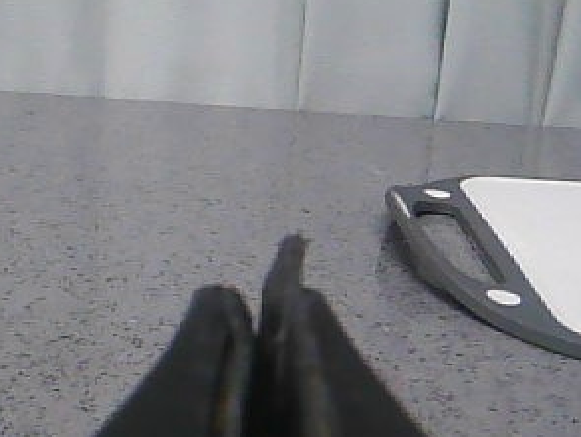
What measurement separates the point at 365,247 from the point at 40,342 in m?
0.189

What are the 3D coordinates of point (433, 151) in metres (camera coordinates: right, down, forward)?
(0.104, -0.049, 0.711)

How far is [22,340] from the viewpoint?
0.385m

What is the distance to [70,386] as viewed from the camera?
356mm

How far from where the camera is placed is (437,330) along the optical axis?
42.5cm

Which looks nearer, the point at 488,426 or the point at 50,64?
the point at 488,426

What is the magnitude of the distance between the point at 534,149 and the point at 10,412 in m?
0.505

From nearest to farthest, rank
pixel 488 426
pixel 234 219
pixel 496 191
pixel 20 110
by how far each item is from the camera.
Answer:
pixel 488 426 < pixel 234 219 < pixel 496 191 < pixel 20 110

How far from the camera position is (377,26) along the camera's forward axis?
2.576 ft

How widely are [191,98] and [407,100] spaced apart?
0.180m

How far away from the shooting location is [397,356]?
398 millimetres

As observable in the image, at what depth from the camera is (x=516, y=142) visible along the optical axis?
75.7cm

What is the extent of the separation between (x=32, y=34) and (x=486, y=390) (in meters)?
0.524

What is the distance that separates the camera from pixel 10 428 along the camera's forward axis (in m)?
0.328

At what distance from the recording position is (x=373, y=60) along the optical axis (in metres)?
0.795

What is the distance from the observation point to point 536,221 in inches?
21.87

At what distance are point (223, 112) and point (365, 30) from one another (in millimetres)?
134

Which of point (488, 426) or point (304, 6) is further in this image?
point (304, 6)

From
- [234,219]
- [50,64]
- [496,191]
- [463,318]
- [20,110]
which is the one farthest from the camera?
[50,64]

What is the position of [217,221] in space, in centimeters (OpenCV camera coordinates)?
(-4.0, 0.2, 53.2)

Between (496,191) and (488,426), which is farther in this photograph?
(496,191)

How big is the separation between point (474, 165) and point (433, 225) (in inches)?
5.75

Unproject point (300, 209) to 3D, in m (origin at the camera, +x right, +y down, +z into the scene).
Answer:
(0.006, -0.005, 0.561)
